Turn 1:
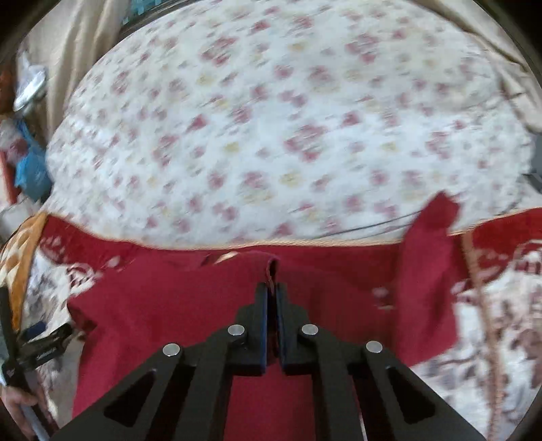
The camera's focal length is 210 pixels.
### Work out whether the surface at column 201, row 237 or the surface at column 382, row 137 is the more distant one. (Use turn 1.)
The surface at column 201, row 237

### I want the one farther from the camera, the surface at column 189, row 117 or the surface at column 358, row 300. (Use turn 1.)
The surface at column 189, row 117

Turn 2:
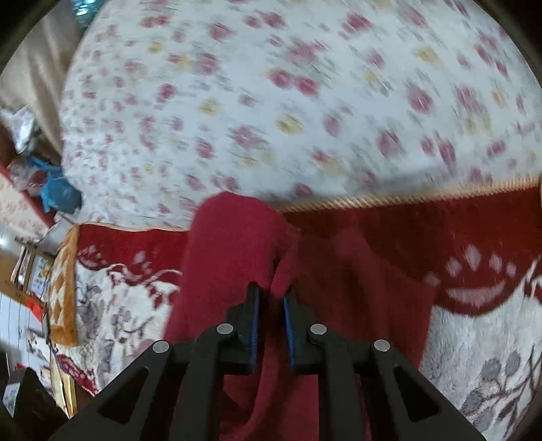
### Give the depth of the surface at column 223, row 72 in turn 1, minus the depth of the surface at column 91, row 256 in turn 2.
-15.0 centimetres

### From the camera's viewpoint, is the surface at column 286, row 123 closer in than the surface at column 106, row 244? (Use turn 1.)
Yep

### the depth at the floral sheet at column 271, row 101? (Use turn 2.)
18.7 centimetres

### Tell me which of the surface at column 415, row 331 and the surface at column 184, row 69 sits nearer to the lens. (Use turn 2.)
The surface at column 415, row 331

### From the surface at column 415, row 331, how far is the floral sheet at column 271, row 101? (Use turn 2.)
24.5 centimetres

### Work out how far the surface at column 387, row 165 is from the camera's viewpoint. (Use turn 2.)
17.7 centimetres

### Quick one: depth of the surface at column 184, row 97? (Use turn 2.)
21.3 centimetres

